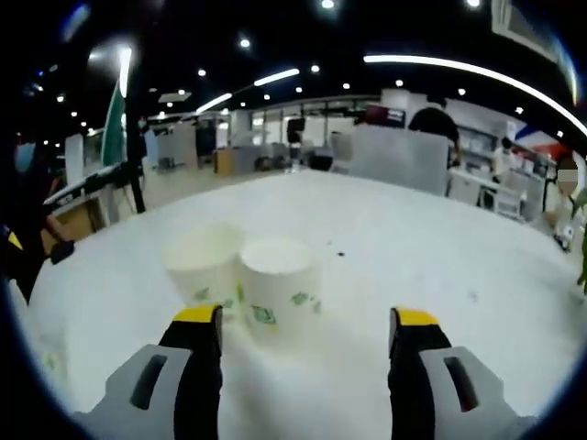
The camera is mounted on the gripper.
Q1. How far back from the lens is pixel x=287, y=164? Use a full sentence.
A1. Measured from the camera, pixel x=287, y=164 is 532.3 cm away.

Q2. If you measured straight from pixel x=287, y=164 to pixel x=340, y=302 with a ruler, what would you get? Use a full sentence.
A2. Going straight from pixel x=287, y=164 to pixel x=340, y=302 covers 544.0 cm.

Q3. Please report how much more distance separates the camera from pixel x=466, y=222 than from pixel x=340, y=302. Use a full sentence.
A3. The additional distance from the camera to pixel x=466, y=222, beyond pixel x=340, y=302, is 20.7 cm.

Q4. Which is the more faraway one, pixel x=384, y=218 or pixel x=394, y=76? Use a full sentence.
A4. Between pixel x=384, y=218 and pixel x=394, y=76, the greater distance from the camera belongs to pixel x=394, y=76.

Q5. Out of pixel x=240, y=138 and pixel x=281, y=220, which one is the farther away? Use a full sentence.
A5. Ranking pixel x=240, y=138 and pixel x=281, y=220 by depth, the farther comes out as pixel x=240, y=138.

